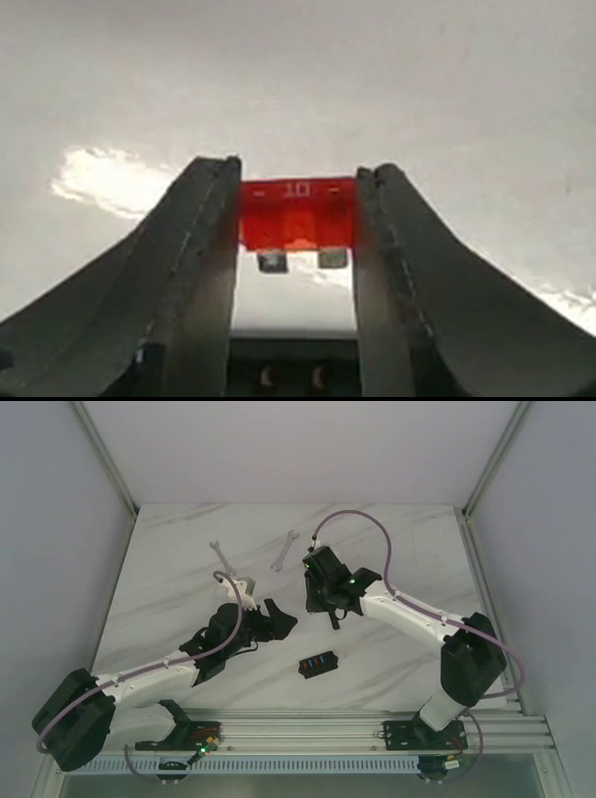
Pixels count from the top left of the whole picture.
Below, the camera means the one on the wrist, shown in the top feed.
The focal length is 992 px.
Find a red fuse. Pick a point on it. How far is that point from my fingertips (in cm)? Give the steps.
Where the fingertips would meet: at (276, 184), depth ≈ 14.9 cm
Red fuse: at (300, 202), depth ≈ 15.0 cm
Ahead = object depth - fingertip depth = 15.0 - 14.9 = 0.1 cm
Right of the fingertips ≈ 0.4 cm
Down from the fingertips ≈ 0.3 cm
Straight-line distance = sqrt(ahead^2 + right^2 + down^2) = sqrt(0.1^2 + 0.4^2 + 0.3^2) = 0.5 cm
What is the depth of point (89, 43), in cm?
27.5
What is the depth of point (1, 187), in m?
0.29
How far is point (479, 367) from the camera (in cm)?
7.3
